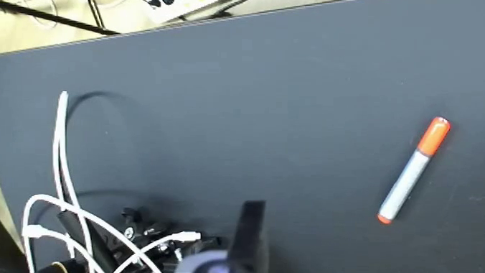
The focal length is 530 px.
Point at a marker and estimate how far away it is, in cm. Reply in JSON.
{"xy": [440, 126], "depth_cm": 51.8}
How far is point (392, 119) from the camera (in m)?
0.545
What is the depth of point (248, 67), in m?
0.570
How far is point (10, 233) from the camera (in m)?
1.728
